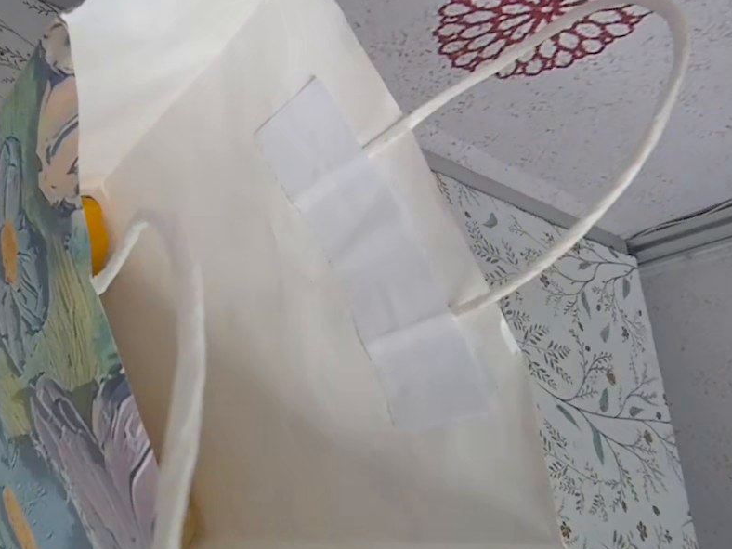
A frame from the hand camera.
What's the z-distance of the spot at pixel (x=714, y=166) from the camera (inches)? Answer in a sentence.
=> The camera sees the spot at pixel (x=714, y=166) at a depth of 35.0 in.
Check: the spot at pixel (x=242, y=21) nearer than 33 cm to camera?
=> yes
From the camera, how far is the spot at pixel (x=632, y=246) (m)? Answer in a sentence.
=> Seen from the camera, the spot at pixel (x=632, y=246) lies at a depth of 1.025 m.
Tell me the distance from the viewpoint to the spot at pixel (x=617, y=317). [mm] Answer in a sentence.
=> The distance between the lens and the spot at pixel (x=617, y=317) is 903 mm.
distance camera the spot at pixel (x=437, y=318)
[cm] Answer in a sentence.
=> The distance between the lens and the spot at pixel (x=437, y=318) is 24.6 cm.
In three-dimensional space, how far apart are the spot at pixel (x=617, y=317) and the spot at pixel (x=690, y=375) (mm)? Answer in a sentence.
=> The actual distance between the spot at pixel (x=617, y=317) and the spot at pixel (x=690, y=375) is close to 143 mm.
